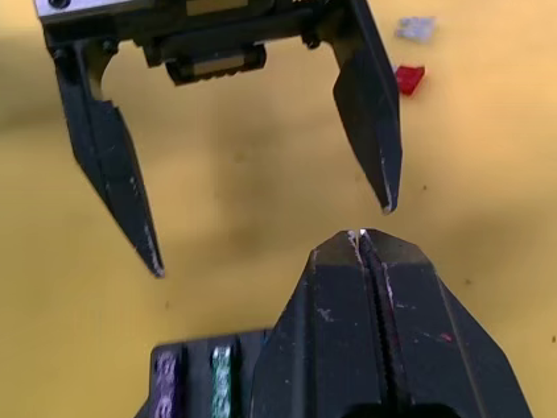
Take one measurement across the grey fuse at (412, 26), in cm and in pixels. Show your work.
True size ~ 1.8 cm
Edge pixels: (399, 23), (433, 31)
Size in pixels = sqrt((433 - 399)**2 + (31 - 23)**2) = 35 px
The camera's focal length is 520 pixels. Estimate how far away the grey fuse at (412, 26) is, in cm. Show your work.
Distance from the camera = focal length * true size / size in pixels = 520 * 1.8 / 35 = 26.7 cm
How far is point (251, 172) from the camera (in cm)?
21.5
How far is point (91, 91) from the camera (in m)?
0.148
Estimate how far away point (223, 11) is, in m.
0.161
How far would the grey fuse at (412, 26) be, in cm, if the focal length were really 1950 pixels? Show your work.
Distance from the camera = focal length * true size / size in pixels = 1950 * 1.8 / 35 = 100.3 cm
